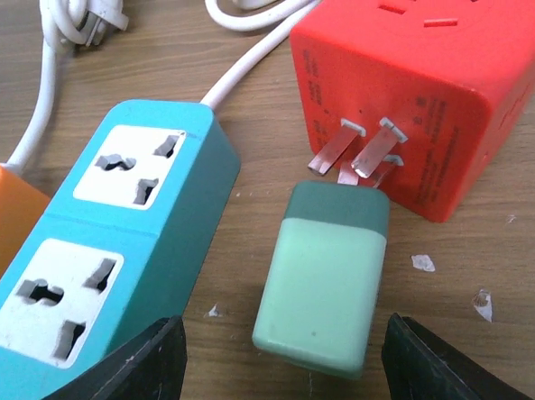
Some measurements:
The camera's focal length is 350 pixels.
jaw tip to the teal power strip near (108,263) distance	6 centimetres
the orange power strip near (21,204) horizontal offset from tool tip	left 11 centimetres
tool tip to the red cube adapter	7 centimetres
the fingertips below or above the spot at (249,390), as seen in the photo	above
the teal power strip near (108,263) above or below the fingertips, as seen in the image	above
